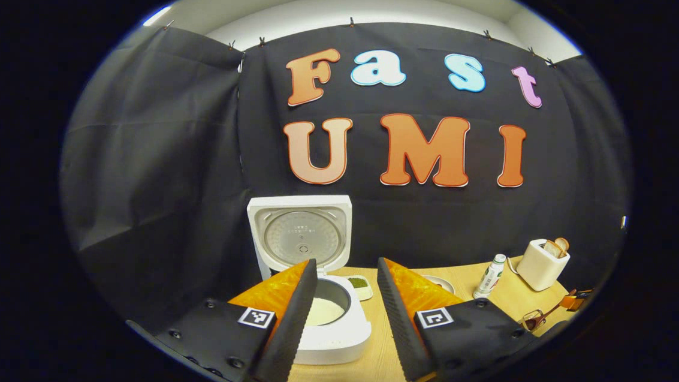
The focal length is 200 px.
camera range to the rice cooker at pixel (328, 325) (centimeters) = 28
the rice cooker at pixel (328, 325) distance from the spot at (303, 119) (centimeters) = 85
viewer distance to the bottle at pixel (489, 276) (centimeters) = 37
depth to the spot at (322, 158) (centimeters) = 81
farther of the spot at (297, 110) and the spot at (362, 69) = spot at (297, 110)
dist the spot at (297, 110) to the bottle at pixel (489, 276) (centimeters) = 103
